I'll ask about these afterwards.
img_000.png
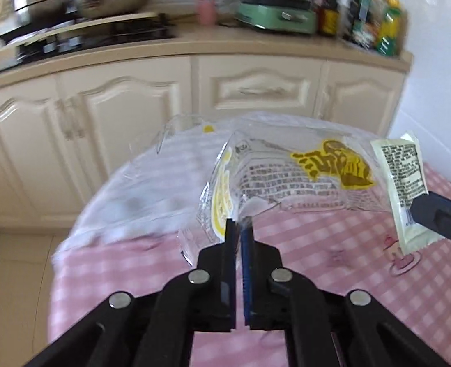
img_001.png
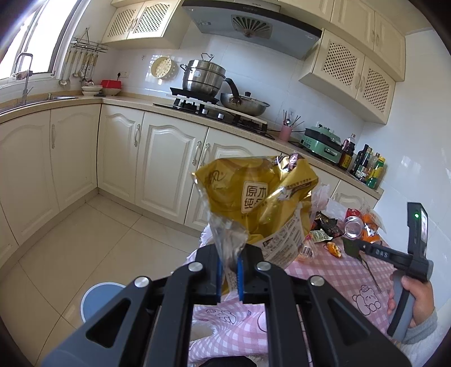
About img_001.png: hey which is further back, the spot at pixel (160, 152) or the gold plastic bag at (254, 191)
spot at pixel (160, 152)
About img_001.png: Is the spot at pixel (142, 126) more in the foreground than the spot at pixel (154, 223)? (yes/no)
yes
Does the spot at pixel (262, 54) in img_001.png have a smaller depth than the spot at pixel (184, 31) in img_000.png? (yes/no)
no
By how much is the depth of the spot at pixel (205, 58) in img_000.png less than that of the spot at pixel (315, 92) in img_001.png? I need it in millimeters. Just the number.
540
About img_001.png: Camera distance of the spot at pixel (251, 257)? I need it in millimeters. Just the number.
91
